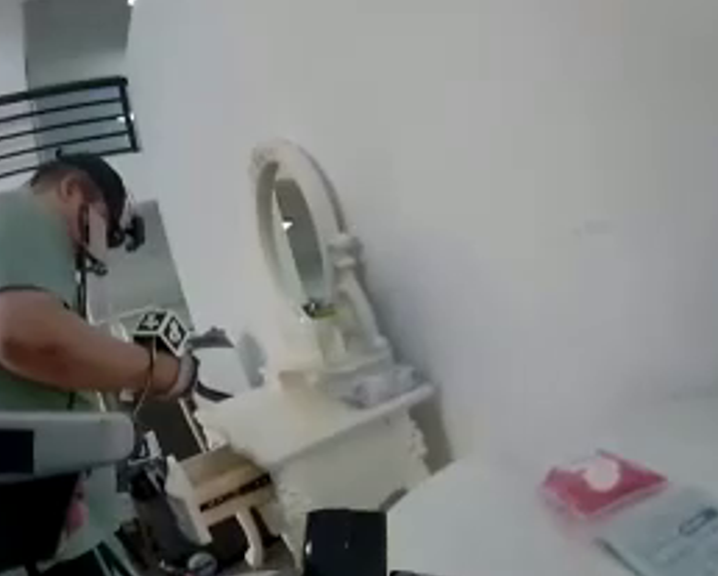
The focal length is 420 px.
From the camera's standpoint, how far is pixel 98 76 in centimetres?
372.9

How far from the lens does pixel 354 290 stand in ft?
3.763

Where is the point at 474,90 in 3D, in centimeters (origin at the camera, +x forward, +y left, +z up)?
(76.1, -21.0, 37.1)

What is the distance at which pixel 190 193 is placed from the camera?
7.982ft

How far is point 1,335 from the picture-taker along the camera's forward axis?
0.460m

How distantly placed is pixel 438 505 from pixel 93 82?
468.2 cm

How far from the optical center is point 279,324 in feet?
5.527

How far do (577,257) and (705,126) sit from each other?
0.274m

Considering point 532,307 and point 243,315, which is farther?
point 243,315

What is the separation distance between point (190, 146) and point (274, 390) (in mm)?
1508

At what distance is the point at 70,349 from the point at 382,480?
2.338 ft

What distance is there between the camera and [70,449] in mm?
155

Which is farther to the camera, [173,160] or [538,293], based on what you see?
[173,160]

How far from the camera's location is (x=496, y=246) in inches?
31.08

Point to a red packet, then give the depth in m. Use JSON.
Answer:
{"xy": [602, 485], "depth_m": 0.323}

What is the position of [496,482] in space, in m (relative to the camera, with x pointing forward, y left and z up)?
(0.438, -0.163, -0.221)

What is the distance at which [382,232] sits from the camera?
1.068 m

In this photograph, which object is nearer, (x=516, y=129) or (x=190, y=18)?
(x=516, y=129)
